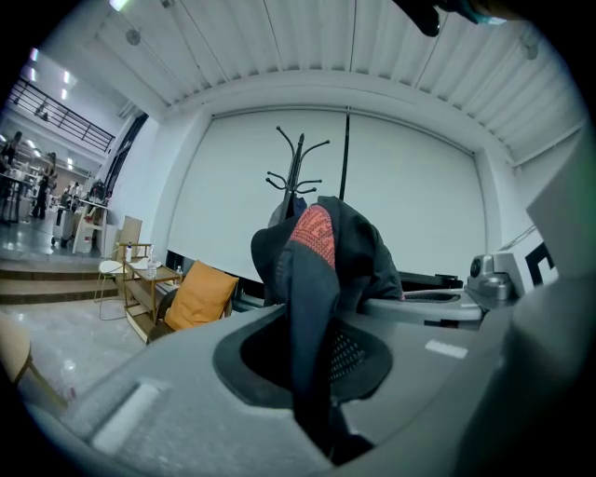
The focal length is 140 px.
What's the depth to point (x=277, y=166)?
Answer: 46.5 in
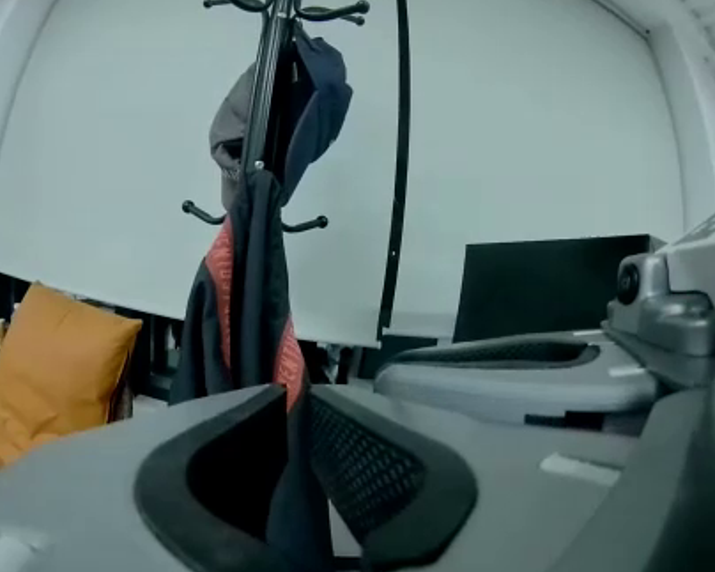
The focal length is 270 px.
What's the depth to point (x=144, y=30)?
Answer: 20.2 in
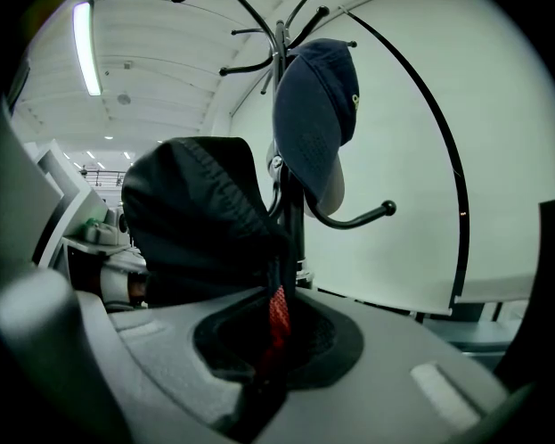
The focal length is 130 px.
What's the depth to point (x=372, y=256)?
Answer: 15.0 in
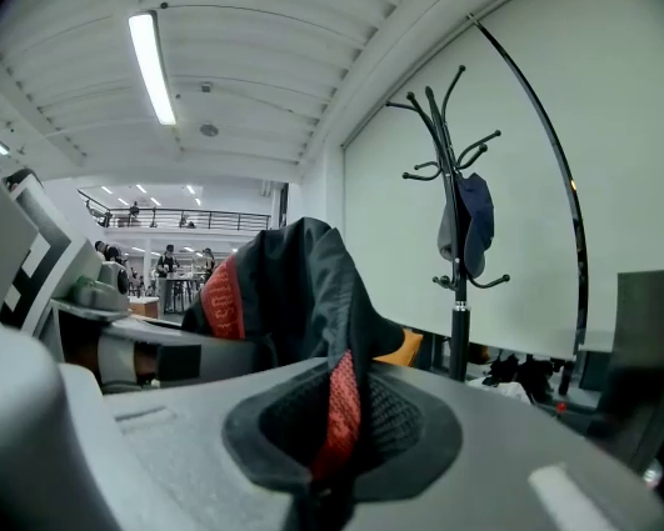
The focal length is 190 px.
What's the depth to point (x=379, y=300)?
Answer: 54.0 in
